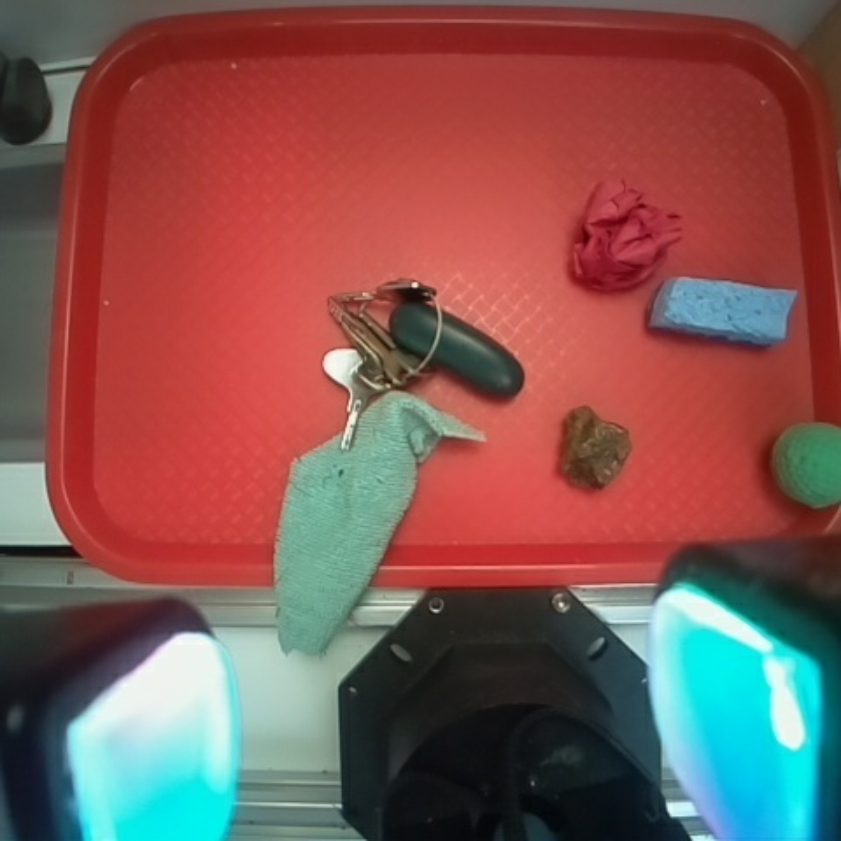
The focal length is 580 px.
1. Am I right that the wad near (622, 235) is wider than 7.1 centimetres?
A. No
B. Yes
A
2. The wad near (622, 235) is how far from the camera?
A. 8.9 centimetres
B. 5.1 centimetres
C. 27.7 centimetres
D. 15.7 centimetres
C
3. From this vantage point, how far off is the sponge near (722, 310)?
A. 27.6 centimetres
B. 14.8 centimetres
A
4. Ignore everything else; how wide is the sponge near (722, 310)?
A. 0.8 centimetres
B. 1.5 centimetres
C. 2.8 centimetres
C
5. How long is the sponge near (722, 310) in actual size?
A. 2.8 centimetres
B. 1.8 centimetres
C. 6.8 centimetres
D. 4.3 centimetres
C
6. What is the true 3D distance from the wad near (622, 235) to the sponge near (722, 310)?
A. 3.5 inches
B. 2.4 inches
B
